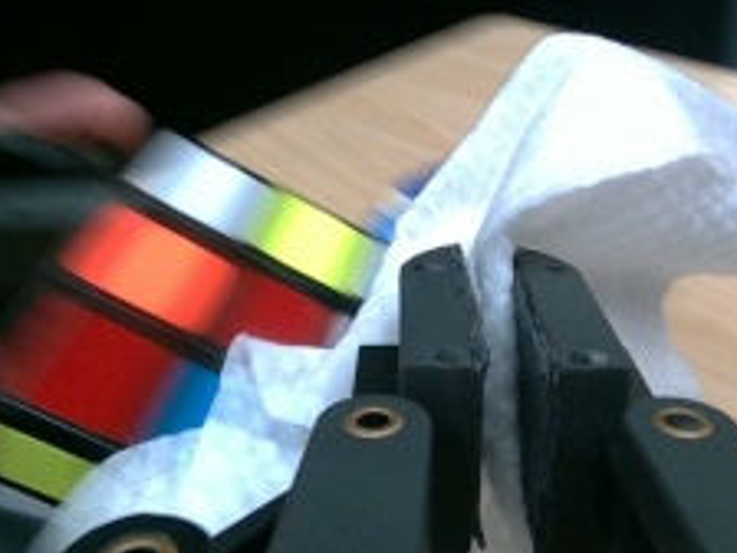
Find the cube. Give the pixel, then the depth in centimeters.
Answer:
(176, 301), 14.9 centimeters

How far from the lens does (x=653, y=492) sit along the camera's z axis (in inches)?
2.33

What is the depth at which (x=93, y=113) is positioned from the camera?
16.6 centimetres

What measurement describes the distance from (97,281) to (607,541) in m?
0.113

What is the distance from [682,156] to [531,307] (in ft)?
0.112

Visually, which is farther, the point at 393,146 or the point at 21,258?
the point at 393,146

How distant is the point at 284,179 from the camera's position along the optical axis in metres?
0.478

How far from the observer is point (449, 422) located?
0.245ft

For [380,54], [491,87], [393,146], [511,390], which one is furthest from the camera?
[380,54]

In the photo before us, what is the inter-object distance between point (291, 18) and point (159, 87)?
250mm

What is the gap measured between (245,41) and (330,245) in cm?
104.1

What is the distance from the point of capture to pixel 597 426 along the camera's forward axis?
0.234ft

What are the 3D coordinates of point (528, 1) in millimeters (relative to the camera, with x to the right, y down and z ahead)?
(335, -574, 1460)

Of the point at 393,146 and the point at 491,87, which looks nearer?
the point at 393,146

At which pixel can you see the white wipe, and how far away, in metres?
(620, 182), 0.097 metres

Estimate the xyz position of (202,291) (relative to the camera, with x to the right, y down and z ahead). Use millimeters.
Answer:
(-33, 3, 149)

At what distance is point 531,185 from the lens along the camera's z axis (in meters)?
0.098

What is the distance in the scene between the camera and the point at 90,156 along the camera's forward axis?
0.538 ft

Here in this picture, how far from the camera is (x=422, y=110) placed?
52.7 centimetres
